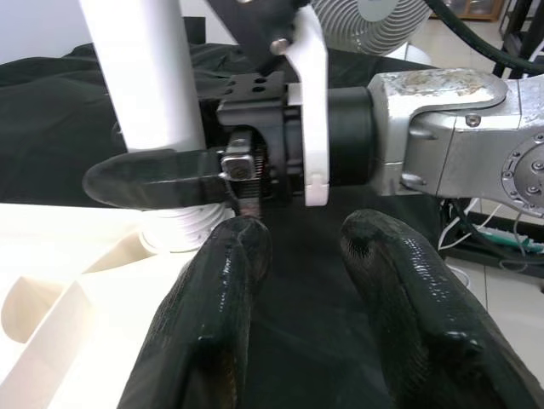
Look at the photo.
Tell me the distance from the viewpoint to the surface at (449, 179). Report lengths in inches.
Around 5.9 in.

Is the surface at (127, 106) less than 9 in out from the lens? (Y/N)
Y.

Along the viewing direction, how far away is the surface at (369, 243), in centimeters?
Around 8.2 cm.

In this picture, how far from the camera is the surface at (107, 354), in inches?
Around 7.0 in.

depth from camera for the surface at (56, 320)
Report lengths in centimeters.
Around 16.6 cm.

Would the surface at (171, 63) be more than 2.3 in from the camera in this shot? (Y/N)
Y.

